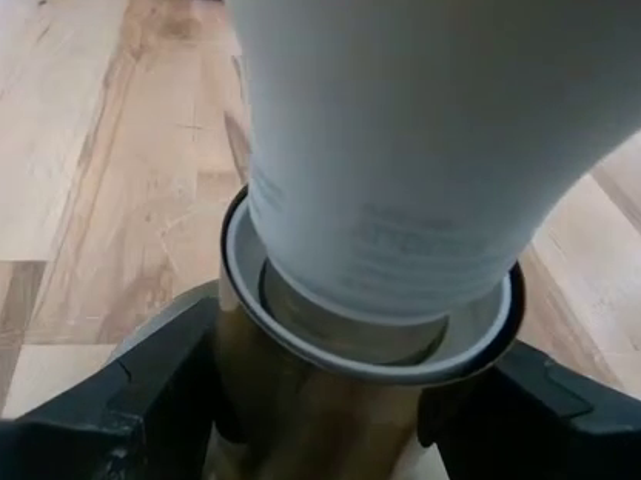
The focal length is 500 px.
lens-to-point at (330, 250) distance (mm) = 57
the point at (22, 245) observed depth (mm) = 140
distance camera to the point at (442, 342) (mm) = 69
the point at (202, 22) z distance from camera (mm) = 245
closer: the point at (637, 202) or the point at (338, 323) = point at (338, 323)
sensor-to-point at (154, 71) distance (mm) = 206
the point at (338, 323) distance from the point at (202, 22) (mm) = 227
